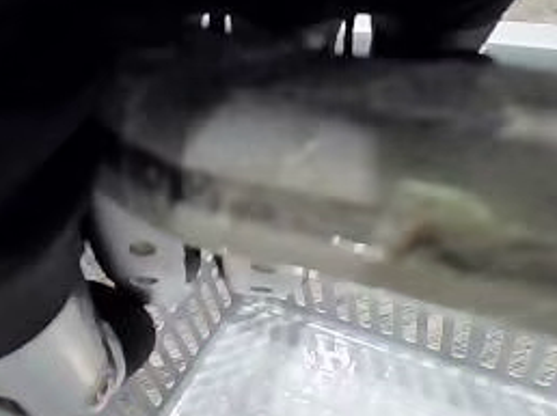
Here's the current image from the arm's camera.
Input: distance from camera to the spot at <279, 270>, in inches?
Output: 3.2 inches
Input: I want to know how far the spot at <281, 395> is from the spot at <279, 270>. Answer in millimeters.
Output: 301 millimeters
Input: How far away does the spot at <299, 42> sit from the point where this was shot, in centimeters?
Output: 8.0 centimeters
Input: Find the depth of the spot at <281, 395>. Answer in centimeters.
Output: 36.7 centimeters
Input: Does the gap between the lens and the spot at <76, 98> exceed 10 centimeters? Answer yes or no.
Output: no
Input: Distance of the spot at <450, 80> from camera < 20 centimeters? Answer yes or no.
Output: yes
